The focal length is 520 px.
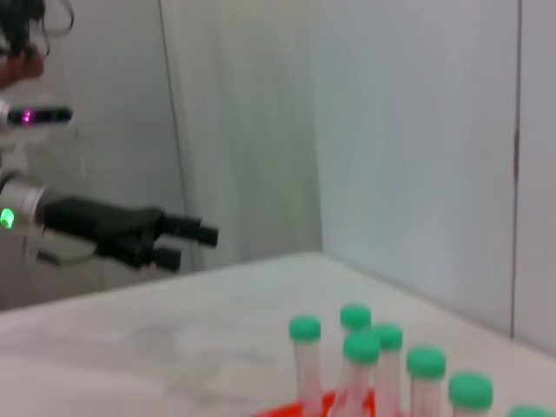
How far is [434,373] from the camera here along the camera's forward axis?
0.28 metres

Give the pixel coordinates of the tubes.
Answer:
(360,366)
